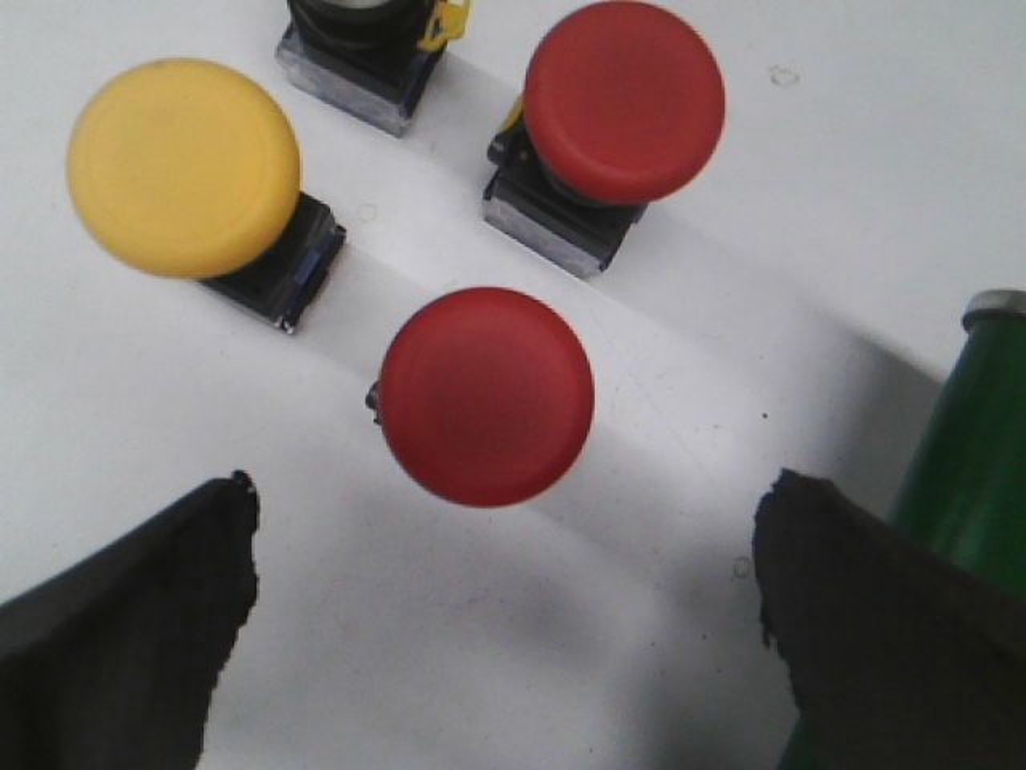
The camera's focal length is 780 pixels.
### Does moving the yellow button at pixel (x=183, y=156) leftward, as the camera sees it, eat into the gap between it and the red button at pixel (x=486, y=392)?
No.

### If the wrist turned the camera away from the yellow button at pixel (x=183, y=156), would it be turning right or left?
Right.

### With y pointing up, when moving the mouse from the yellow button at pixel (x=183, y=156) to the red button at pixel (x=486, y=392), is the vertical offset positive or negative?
Negative.

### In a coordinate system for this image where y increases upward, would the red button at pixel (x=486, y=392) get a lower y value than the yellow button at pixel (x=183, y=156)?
Yes.

